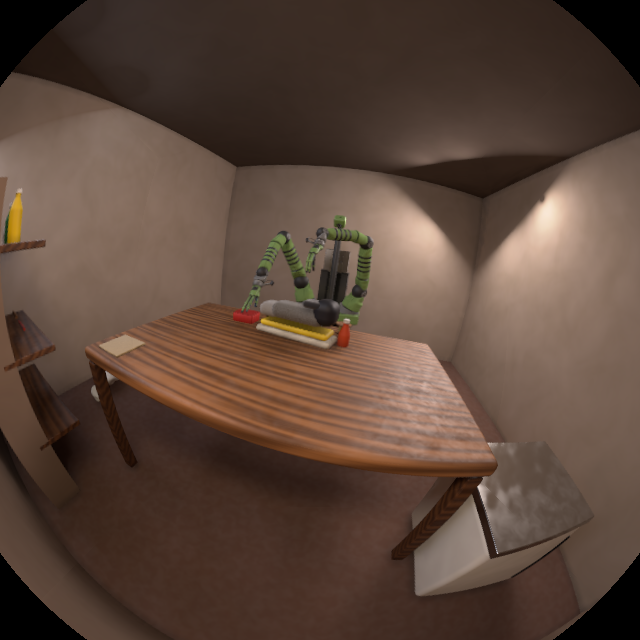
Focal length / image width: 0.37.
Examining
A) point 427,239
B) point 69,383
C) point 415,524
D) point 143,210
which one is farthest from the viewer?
point 427,239

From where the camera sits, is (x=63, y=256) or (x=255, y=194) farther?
(x=255, y=194)

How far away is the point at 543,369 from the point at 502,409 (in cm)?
61.4

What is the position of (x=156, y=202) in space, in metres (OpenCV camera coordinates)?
(-1.696, -1.219, 1.857)

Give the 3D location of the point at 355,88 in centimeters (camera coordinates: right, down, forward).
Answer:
(24.6, -160.7, 108.7)

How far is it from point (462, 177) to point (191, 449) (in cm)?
363.2

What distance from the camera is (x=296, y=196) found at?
3.02m

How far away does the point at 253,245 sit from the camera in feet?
10.84

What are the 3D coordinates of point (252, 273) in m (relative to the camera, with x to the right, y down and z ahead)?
(-1.005, -0.692, 3.411)

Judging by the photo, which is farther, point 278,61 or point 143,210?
point 143,210

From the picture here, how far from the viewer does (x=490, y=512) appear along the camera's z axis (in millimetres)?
420

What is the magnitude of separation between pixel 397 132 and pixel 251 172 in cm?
230.5

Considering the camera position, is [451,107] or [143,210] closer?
[451,107]

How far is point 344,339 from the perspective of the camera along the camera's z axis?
1176 mm

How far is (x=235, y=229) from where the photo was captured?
3.29 metres

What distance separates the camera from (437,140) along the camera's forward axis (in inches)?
60.41

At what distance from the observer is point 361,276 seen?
1713mm

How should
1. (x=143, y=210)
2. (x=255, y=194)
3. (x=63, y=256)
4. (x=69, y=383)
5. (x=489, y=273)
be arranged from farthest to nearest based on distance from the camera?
(x=255, y=194) > (x=489, y=273) > (x=143, y=210) > (x=69, y=383) > (x=63, y=256)

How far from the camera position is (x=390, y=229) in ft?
9.53

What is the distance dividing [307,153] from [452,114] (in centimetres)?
184.4

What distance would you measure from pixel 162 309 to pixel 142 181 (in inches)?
57.01

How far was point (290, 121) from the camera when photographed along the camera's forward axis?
1673 millimetres

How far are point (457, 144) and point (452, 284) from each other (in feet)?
6.21
